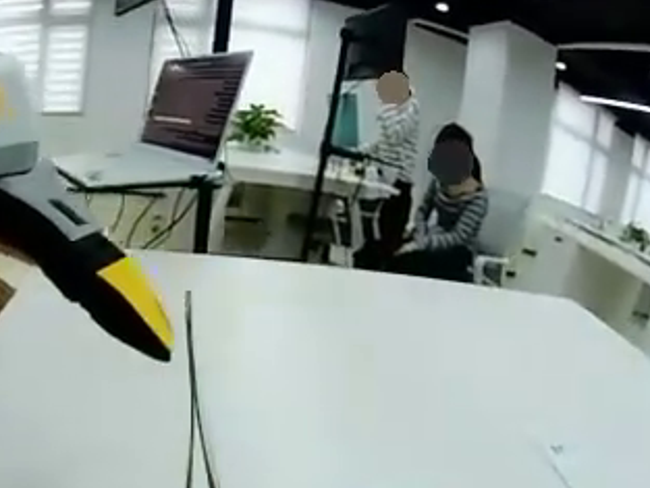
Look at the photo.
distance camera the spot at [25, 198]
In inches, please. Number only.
6.8
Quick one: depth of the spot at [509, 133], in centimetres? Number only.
394.1
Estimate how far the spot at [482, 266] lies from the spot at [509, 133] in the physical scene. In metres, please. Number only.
2.422
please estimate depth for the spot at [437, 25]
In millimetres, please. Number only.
4446
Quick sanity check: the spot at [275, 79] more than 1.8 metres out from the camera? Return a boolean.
True
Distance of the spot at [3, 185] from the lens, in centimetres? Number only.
16.8
